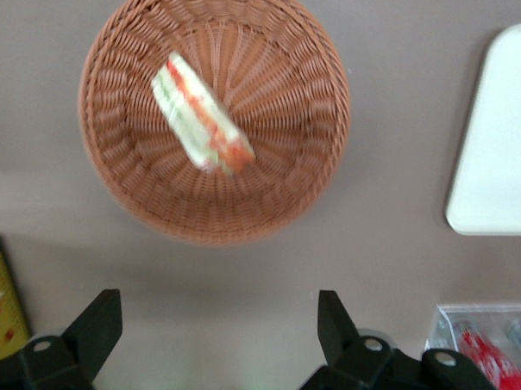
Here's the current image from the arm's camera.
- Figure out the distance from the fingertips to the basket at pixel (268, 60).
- It's 29.7 cm.
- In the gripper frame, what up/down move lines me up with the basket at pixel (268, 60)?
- It's 15.9 cm up in the gripper's frame.
